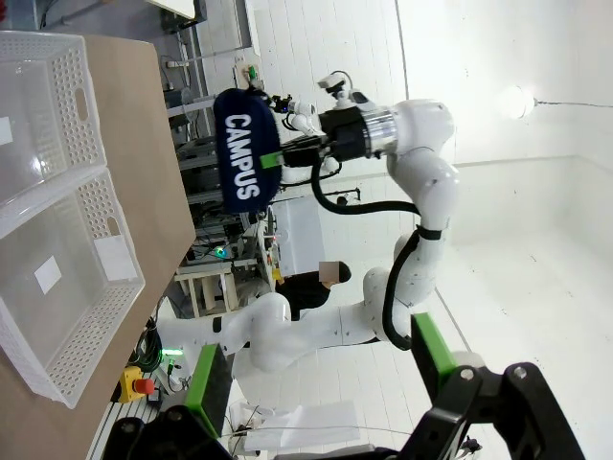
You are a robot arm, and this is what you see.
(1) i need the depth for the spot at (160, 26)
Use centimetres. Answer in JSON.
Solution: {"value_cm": 272.8}
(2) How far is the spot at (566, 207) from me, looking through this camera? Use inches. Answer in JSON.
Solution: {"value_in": 164.7}
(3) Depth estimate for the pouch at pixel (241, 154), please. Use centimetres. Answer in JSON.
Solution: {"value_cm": 54.8}
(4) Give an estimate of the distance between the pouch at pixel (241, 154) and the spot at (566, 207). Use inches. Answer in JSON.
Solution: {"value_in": 212.9}
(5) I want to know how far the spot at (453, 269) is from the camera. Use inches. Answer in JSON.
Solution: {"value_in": 164.7}
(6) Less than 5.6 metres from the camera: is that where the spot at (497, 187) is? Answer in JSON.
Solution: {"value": true}
